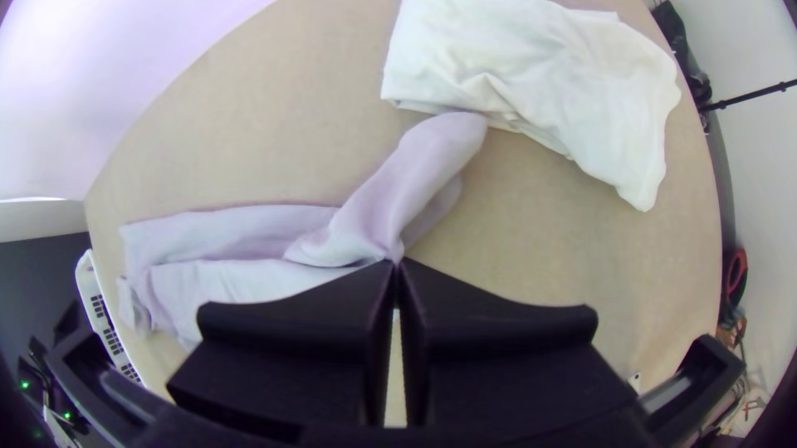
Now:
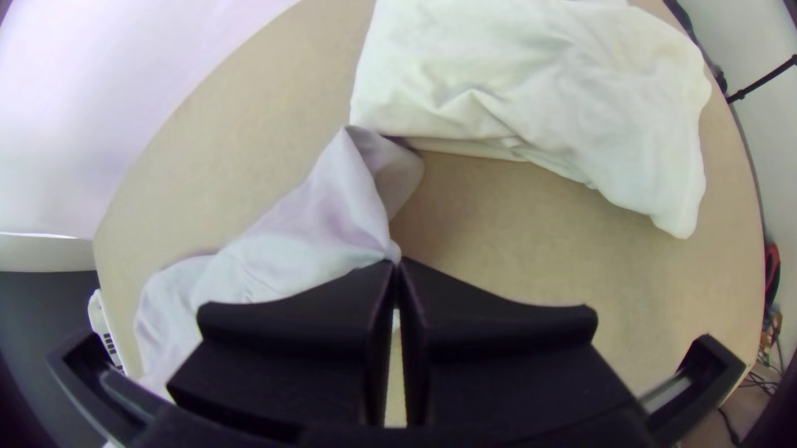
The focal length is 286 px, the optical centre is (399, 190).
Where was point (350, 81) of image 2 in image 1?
[377, 52]
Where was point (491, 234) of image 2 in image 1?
[488, 187]
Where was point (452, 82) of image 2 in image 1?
[470, 65]
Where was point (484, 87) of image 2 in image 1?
[494, 72]
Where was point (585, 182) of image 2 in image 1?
[565, 154]
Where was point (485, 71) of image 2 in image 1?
[496, 60]
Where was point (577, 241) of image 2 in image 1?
[555, 199]
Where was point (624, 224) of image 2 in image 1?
[594, 192]
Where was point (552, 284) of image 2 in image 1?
[534, 233]
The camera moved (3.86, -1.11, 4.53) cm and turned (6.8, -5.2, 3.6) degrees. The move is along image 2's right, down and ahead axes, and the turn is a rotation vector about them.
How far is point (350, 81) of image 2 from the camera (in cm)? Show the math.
Same point in image 1: (377, 52)
Lens distortion: too large to triangulate
Estimated depth ≈ 24.1 cm
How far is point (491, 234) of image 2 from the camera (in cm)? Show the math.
Same point in image 1: (488, 187)
Lens distortion: small
Without the rotation = (488, 187) rotated by (-6.8, 5.2, -3.6) degrees = (519, 215)
Shift in x = 519 - 491 = 28 px
Pixels from centre = 519 - 399 = 120 px
Depth = (focal length × move right - pixels from centre × move ahead) / shift = (286 × 3.86 - 120 × 4.53) / 28 = (1103.96 - 543.6) / 28 = 560.36 / 28 = 20.0 cm
